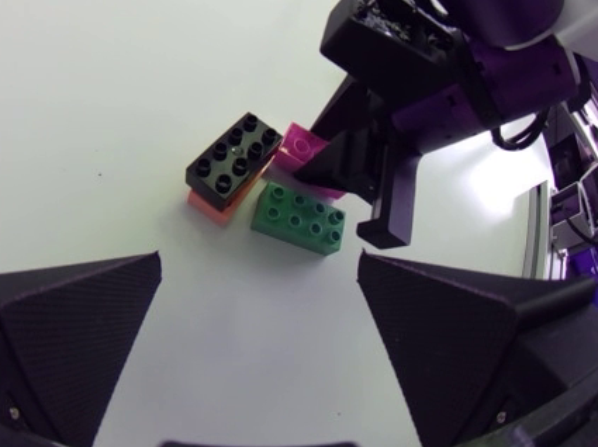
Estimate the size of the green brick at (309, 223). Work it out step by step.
Physical span ≈ 6.4 cm
Opposite edges: (258, 204), (341, 236)
Span in pixels = √((341 − 258)² + (236 − 204)²) = 89 px
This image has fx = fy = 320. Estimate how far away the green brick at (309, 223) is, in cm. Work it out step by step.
Depth = focal length × physical span ÷ span in pixels = 320 × 6.4 ÷ 89 = 23.0 cm
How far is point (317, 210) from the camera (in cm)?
22.6
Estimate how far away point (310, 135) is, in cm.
24.8
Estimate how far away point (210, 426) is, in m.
0.160
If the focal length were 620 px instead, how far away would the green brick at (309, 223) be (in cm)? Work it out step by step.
Depth = focal length × physical span ÷ span in pixels = 620 × 6.4 ÷ 89 = 44.6 cm
